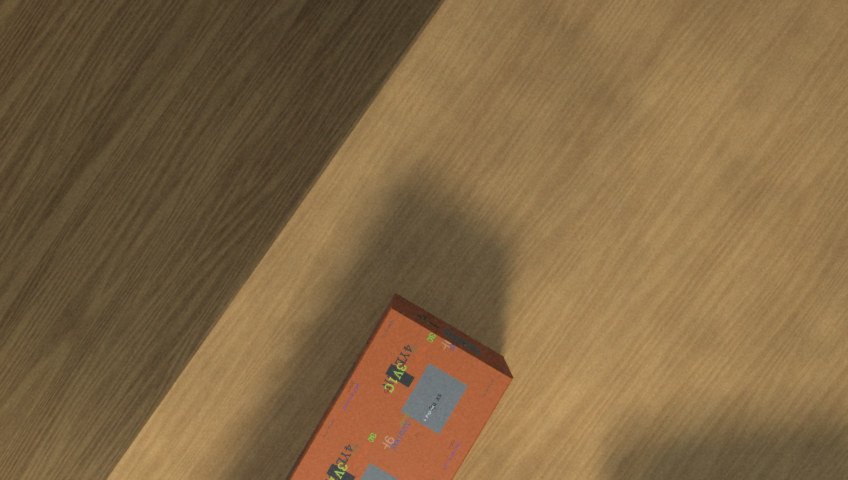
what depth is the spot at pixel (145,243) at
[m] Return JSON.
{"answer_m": 1.417}
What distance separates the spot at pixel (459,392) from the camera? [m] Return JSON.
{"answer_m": 0.492}
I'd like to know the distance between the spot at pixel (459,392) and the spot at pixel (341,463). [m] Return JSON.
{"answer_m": 0.066}
